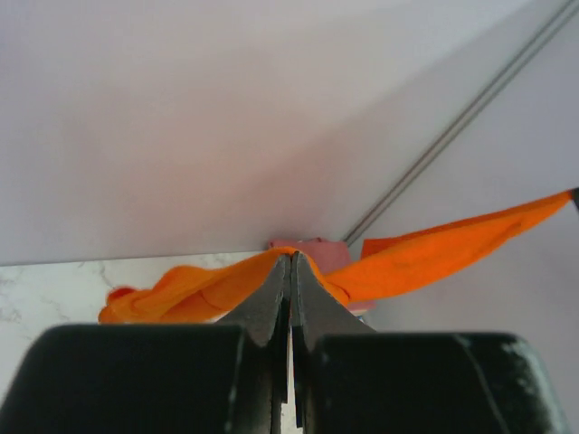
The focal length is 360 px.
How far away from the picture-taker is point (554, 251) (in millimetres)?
704

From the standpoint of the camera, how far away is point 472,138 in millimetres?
830

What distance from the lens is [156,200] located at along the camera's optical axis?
2.140 feet

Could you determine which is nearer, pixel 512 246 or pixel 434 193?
pixel 512 246

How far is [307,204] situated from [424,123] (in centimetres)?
32.9

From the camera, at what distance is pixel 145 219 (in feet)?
2.227

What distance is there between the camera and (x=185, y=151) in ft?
1.936

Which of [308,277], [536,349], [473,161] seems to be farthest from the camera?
[473,161]

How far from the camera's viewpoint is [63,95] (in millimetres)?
441

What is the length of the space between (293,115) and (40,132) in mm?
378

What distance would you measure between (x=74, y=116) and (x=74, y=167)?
0.094m

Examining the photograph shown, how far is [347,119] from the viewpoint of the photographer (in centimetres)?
69.1

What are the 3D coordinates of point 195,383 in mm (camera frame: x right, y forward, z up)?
(-9, 31, -14)

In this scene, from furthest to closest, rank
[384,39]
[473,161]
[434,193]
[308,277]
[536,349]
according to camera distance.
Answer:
[434,193]
[473,161]
[536,349]
[384,39]
[308,277]

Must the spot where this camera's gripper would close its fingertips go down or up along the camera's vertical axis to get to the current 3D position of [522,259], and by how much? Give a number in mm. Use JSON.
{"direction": "down", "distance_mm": 70}

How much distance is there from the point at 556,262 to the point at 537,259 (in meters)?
0.033

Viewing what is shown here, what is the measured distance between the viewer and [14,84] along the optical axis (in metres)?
0.410

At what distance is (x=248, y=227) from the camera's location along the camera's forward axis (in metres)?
0.846

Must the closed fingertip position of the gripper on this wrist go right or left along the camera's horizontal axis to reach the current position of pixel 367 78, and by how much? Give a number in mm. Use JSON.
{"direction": "right", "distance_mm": 131}

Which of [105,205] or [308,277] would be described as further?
[105,205]

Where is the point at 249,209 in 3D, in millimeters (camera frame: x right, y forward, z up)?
(-101, 790, 20)

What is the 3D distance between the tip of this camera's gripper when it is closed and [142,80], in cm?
42.7

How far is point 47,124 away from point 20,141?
44mm

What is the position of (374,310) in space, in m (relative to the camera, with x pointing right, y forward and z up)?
(0.236, 1.041, -0.271)

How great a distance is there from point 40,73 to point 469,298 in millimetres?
901

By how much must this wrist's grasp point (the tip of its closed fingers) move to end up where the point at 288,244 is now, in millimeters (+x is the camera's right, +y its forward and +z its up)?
(-15, 774, -49)

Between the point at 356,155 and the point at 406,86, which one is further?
the point at 356,155
